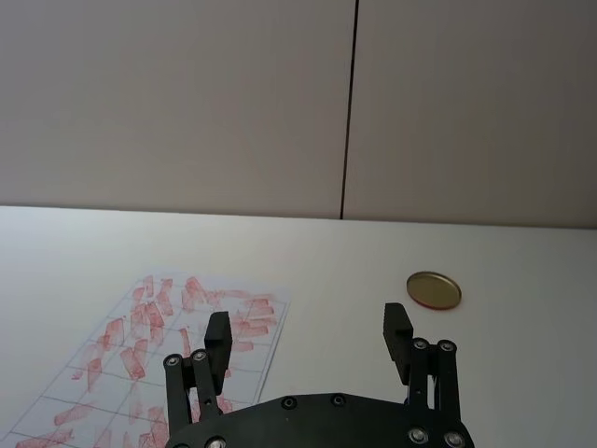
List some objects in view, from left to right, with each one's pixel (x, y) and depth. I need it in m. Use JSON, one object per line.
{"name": "white paper sheet", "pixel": [111, 393], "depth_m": 0.337}
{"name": "gold jar lid", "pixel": [434, 290], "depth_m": 0.447}

